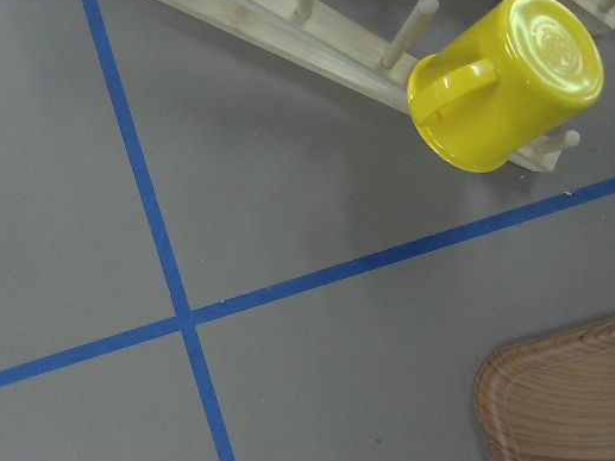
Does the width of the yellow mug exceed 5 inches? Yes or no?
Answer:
No
